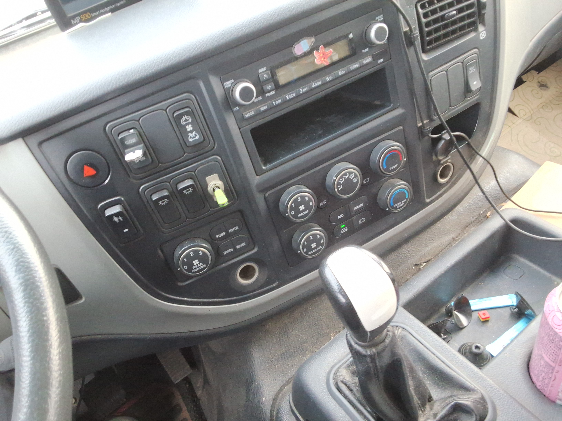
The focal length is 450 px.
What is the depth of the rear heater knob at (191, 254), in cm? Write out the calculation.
Edges: (173, 257), (214, 257)
Real size ≈ 4.4 cm
Apparent size = 214 - 173 = 41 px
Depth = focal length * real size / apparent size = 450 * 4.4 / 41 = 48.3 cm
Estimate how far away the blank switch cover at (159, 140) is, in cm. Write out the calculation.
Edges: (150, 113), (173, 161)
Real size ≈ 5.0 cm
Apparent size = sqrt((173 - 150)^2 + (161 - 113)^2) = 53 px
Depth = focal length * real size / apparent size = 450 * 5.0 / 53 = 42.5 cm
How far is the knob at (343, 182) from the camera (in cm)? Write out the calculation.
Edges: (325, 180), (362, 180)
Real size ≈ 4.1 cm
Apparent size = 362 - 325 = 37 px
Depth = focal length * real size / apparent size = 450 * 4.1 / 37 = 49.9 cm
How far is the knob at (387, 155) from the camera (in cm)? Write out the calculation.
Edges: (369, 158), (405, 158)
Real size ≈ 4.2 cm
Apparent size = 405 - 369 = 36 px
Depth = focal length * real size / apparent size = 450 * 4.2 / 36 = 52.5 cm
